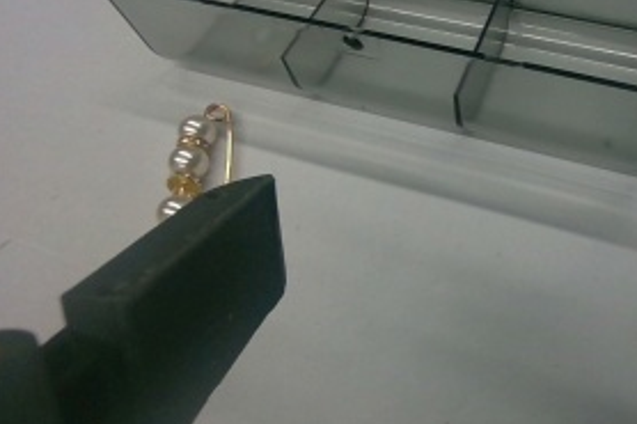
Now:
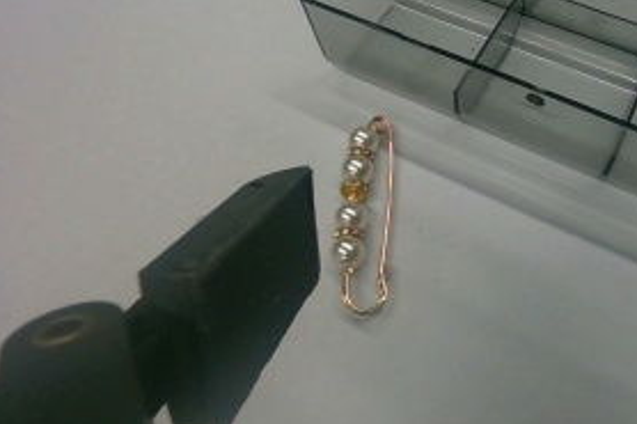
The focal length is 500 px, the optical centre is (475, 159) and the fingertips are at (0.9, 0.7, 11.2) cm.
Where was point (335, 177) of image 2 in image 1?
[166, 175]
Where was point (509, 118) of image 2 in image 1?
[363, 85]
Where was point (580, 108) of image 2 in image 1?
[417, 45]
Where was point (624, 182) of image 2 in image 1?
[485, 129]
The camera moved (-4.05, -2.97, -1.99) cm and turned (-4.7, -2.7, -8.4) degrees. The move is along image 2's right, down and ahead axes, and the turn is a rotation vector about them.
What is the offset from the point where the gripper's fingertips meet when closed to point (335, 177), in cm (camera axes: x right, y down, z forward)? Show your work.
Match in image 1: (166, 175)
Lens distortion: small
Without the rotation = (166, 175) rotated by (4.7, 2.7, 8.4) degrees = (200, 92)
Shift in x = 200 - 335 = -135 px
Pixels from centre = 200 - 475 = -275 px
Depth = (focal length · move right - pixels from centre · move ahead) / shift = (500 · (-4.05) - (-275) · (-1.99)) / (-135) = (-2025 - 547.25) / (-135) = -2572.25 / (-135) = 19.1 cm
Right of the camera = (x - centre x) · depth / focal length = (335 - 475) · 19.1 / 500 = -5.3 cm
Down from the camera = (y - centre y) · depth / focal length = (177 - 159) · 19.1 / 500 = 0.7 cm
Offset = (right, down, depth) - fingertips = (-5.3, 0.7, 19.1) - (0.9, 0.7, 11.2) = (-6.2, 0.0, 7.9) cm
If I closed now, would that point be between the fingertips? no
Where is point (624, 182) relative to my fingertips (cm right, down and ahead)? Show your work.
Match in image 1: (485, 129)
Lens distortion: small
Without the rotation = (485, 129) rotated by (4.7, 2.7, 8.4) degrees = (516, 91)
Shift in x = 516 - 624 = -108 px
Pixels from centre = 516 - 475 = 41 px
Depth = (focal length · move right - pixels from centre · move ahead) / shift = (500 · (-4.05) - 41 · (-1.99)) / (-108) = (-2025 - (-81.59)) / (-108) = -1943.41 / (-108) = 18.0 cm
Right of the camera = (x - centre x) · depth / focal length = (624 - 475) · 18.0 / 500 = 5.4 cm
Down from the camera = (y - centre y) · depth / focal length = (182 - 159) · 18.0 / 500 = 0.8 cm
Offset = (right, down, depth) - fingertips = (5.4, 0.8, 18.0) - (0.9, 0.7, 11.2) = (4.5, 0.1, 6.8) cm
If I closed now, would that point be between the fingertips? no
